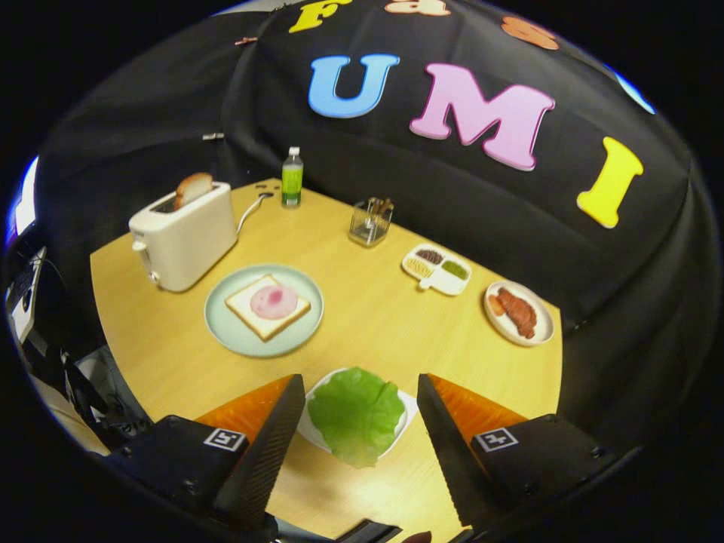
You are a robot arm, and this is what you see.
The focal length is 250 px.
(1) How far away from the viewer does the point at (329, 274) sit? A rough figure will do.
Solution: ~51 centimetres
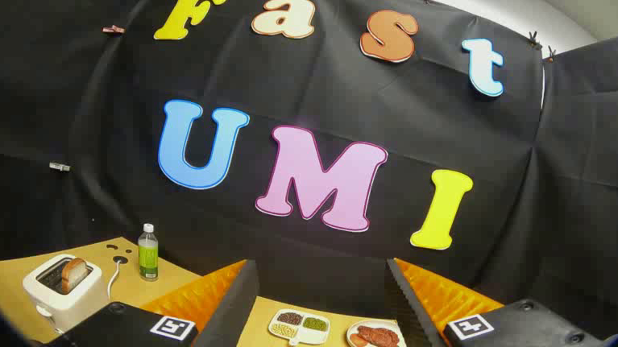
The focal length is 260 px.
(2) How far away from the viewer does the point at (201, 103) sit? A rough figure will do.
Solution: ~81 centimetres
